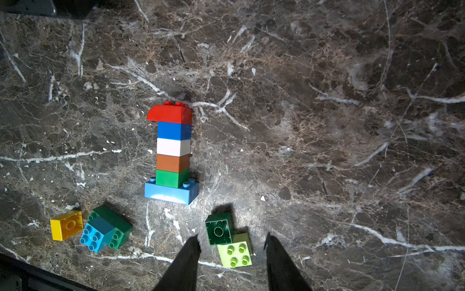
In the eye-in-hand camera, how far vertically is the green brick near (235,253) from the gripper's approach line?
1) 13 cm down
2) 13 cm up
1) 13 cm down
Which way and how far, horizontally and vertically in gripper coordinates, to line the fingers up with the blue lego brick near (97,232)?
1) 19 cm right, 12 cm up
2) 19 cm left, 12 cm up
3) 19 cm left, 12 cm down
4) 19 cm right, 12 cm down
3) 19 cm left, 12 cm down
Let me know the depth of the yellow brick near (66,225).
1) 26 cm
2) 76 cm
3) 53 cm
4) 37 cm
1) 26 cm
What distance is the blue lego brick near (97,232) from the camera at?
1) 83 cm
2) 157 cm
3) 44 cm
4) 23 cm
4) 23 cm
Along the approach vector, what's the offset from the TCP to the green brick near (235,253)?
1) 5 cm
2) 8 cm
2) 8 cm
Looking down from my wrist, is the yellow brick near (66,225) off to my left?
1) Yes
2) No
1) Yes
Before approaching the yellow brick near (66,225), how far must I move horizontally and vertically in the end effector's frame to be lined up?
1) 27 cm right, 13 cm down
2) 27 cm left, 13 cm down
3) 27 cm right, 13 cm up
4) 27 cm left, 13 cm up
2) 27 cm left, 13 cm down
